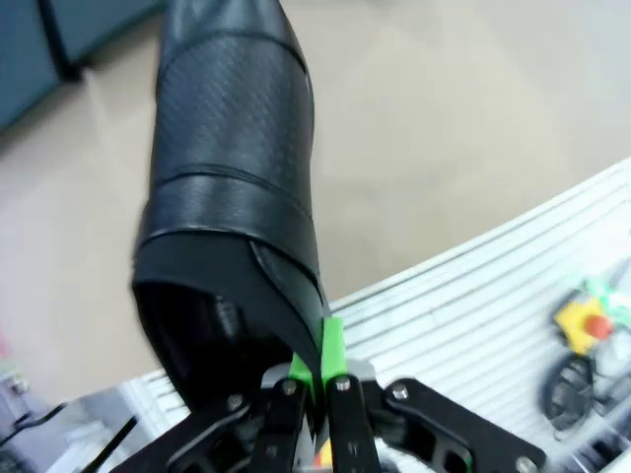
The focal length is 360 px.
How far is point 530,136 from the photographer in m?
0.355

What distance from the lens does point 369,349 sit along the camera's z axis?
0.522 metres

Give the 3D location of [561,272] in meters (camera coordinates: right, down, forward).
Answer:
(0.416, 0.050, 0.515)

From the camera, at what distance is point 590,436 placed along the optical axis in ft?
1.778

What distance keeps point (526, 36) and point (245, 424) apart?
1.598ft

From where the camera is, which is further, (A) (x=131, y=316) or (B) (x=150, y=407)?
(B) (x=150, y=407)

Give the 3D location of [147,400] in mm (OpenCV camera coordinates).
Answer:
(-295, 270, 526)

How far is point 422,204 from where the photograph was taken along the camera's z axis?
0.362 metres

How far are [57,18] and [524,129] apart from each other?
1.777 ft

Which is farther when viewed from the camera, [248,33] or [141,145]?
[141,145]

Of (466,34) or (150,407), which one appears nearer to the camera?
(466,34)

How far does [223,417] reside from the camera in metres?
0.095

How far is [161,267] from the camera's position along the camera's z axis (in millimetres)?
97

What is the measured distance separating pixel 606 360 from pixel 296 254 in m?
0.740

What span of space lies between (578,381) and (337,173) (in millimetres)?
593

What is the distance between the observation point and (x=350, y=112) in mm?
349

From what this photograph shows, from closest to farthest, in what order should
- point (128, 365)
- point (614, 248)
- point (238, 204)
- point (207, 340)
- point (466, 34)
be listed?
point (238, 204)
point (207, 340)
point (466, 34)
point (128, 365)
point (614, 248)

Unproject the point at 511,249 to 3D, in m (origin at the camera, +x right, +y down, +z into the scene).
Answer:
(0.304, 0.010, 0.510)

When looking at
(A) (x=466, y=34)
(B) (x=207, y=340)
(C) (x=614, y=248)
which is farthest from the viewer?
(C) (x=614, y=248)

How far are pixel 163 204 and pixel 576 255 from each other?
2.114 ft

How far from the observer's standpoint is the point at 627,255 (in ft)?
1.668

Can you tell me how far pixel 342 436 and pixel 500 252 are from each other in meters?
0.511

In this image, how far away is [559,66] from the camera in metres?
0.345
